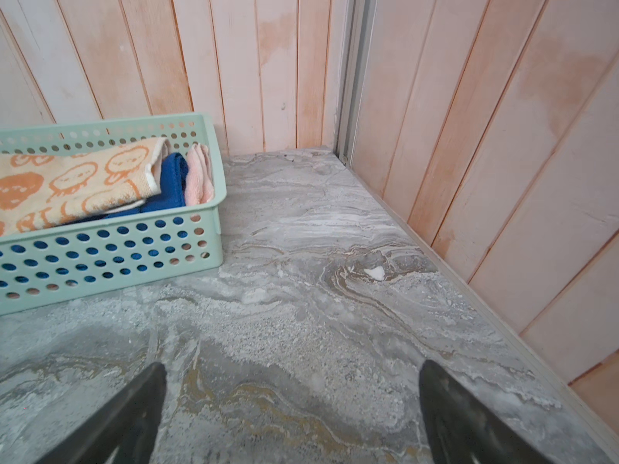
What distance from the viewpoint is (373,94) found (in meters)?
0.448

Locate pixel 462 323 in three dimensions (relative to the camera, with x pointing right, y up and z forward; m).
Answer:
(0.137, -0.078, 0.246)

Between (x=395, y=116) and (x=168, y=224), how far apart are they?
1.186ft

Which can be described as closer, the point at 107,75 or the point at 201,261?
the point at 201,261

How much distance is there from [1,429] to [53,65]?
0.414 meters

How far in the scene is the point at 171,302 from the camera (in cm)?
24.1

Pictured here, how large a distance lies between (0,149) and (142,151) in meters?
0.232

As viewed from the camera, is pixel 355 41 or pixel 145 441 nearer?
pixel 145 441

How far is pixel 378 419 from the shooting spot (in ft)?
0.610

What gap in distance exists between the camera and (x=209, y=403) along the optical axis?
18.4 centimetres

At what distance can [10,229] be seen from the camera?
213 millimetres

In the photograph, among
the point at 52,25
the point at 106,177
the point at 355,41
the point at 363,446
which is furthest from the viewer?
the point at 355,41

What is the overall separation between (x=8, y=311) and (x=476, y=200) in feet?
1.594

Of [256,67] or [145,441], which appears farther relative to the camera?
[256,67]

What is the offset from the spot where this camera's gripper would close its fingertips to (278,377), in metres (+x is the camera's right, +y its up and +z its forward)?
(-0.018, -0.056, 0.106)

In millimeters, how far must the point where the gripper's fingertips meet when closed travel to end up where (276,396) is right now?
116

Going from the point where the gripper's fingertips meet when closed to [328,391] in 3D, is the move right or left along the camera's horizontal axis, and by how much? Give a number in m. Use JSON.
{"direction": "right", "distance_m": 0.020}

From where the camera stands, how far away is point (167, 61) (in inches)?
14.95

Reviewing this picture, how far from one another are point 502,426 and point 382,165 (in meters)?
0.434

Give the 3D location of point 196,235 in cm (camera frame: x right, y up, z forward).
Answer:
(-10.5, -0.3, 23.5)

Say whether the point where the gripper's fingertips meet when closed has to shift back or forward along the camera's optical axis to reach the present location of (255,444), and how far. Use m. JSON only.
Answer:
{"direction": "forward", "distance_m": 0.075}

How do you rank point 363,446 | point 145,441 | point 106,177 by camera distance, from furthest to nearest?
1. point 106,177
2. point 363,446
3. point 145,441

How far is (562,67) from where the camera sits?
228 mm

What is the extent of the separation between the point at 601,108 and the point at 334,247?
0.241 m

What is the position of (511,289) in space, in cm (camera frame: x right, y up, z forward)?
(21.7, -5.8, 29.7)

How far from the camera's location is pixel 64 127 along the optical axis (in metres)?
0.338

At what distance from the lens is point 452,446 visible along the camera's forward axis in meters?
0.083
